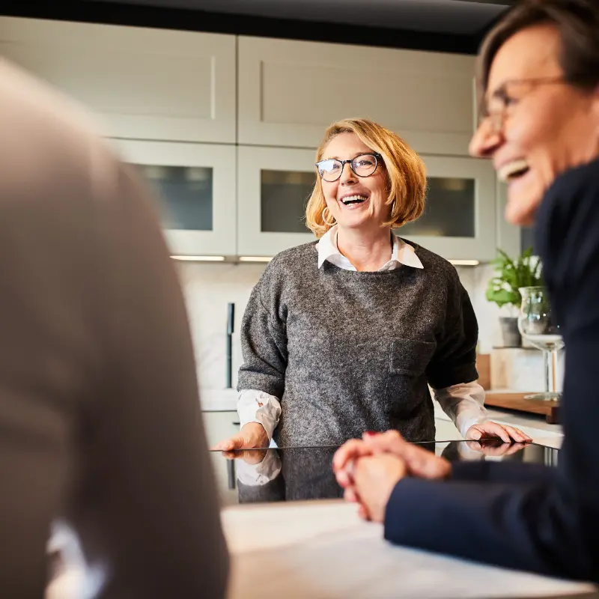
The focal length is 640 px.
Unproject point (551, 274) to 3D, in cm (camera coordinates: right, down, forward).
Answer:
(21, -2, 54)

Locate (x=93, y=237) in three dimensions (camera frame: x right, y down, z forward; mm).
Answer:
(-100, -30, 309)

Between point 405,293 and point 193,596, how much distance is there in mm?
1179

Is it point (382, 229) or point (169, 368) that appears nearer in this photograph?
point (169, 368)

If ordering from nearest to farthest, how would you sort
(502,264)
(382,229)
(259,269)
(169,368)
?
(169,368), (382,229), (502,264), (259,269)

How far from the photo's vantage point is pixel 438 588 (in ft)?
1.56

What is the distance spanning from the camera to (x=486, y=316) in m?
3.20

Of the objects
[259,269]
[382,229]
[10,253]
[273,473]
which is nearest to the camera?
[10,253]

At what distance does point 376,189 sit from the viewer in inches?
60.0

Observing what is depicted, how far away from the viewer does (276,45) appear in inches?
103

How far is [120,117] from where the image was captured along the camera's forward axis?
8.13 feet

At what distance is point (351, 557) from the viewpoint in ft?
1.74

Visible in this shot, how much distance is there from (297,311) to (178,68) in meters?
1.50

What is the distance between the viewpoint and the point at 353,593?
0.46 metres

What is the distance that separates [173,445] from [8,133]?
0.18 metres

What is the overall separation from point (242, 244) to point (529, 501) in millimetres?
2139

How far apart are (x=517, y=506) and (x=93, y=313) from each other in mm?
391

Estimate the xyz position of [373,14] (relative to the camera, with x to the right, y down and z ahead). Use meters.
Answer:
(0.33, -1.27, 2.85)

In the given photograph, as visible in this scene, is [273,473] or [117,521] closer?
[117,521]

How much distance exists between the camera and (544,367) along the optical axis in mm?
2164

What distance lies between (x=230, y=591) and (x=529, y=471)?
38cm

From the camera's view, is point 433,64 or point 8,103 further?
point 433,64

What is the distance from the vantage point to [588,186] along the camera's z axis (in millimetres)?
511
